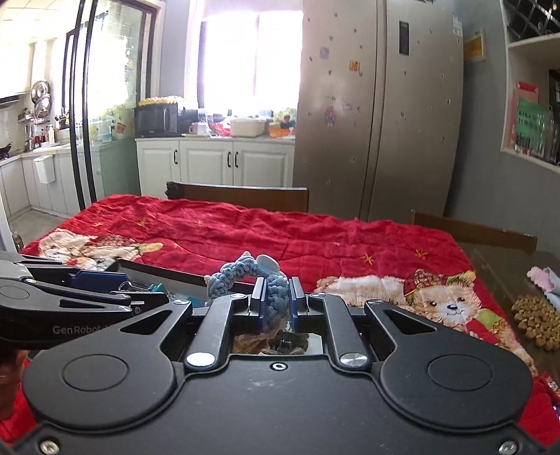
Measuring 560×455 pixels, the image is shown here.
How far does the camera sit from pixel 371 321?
0.259ft

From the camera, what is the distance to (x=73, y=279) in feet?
0.506

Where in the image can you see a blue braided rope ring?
[243,274]

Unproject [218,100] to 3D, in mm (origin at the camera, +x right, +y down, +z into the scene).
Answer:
(-539, -1080, 2142)

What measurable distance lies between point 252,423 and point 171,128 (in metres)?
2.103

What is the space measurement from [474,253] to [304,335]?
0.506 m

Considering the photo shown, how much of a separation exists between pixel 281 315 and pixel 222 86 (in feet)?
7.794

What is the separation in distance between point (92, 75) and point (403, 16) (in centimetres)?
211.6

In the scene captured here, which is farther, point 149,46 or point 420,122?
point 149,46

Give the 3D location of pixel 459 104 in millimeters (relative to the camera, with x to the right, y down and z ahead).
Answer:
(997, -636, 1076)

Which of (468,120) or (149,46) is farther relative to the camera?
(149,46)

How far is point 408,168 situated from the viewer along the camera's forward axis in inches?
50.12

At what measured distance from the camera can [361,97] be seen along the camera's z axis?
3.895 ft

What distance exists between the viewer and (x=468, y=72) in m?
1.026

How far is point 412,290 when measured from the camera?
35.9 centimetres

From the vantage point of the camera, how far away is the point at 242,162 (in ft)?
5.968

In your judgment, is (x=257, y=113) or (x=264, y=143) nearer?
(x=264, y=143)

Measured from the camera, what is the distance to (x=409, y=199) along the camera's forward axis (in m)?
1.330
